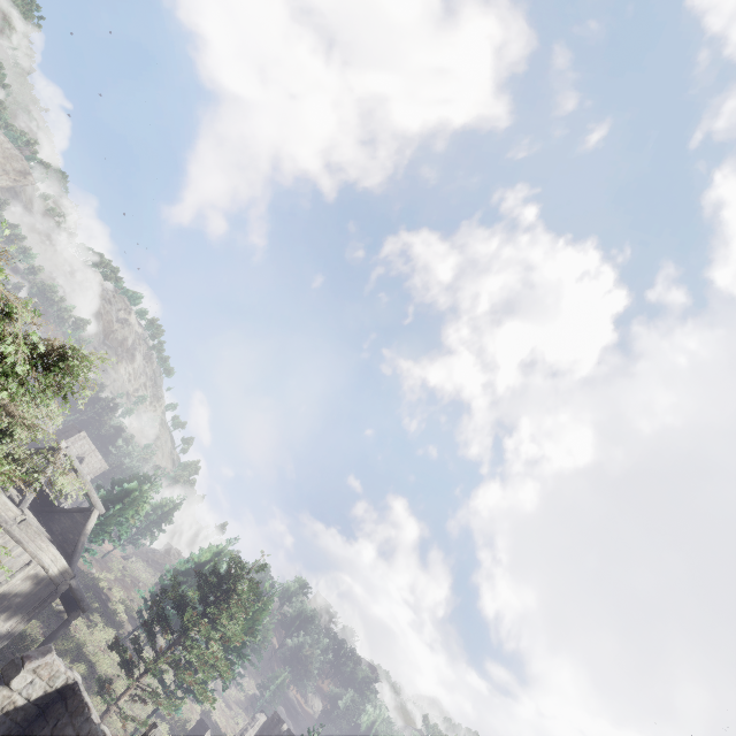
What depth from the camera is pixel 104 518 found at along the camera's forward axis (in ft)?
98.3

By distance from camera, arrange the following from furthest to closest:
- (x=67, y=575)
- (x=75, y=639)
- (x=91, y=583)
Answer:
(x=91, y=583) → (x=75, y=639) → (x=67, y=575)

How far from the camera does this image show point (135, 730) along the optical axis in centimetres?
2344

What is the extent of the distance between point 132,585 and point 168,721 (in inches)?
1099

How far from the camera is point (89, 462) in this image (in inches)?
1773

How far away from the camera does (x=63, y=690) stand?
9.99 m

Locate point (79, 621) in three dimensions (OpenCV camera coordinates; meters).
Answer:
(-22.76, 20.04, 29.08)

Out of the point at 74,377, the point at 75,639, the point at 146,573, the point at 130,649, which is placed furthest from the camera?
the point at 146,573

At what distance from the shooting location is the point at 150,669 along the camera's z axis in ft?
59.5

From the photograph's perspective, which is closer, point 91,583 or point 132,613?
point 91,583

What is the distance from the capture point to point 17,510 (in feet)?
57.0

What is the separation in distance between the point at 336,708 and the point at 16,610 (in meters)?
75.9

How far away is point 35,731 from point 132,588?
5285 cm

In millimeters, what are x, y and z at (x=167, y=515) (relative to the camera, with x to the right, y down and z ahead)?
(-30725, 22626, 56344)

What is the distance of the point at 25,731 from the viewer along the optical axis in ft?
30.7

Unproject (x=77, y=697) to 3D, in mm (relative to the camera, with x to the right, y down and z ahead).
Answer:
(-7755, 8799, 9828)

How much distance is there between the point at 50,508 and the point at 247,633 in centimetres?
1621

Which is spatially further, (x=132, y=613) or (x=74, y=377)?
(x=132, y=613)

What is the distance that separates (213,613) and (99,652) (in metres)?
15.6

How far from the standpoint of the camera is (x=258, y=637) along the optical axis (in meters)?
29.3

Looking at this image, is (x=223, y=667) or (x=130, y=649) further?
(x=130, y=649)

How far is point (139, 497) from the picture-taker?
102 feet

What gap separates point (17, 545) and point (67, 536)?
5.08 m
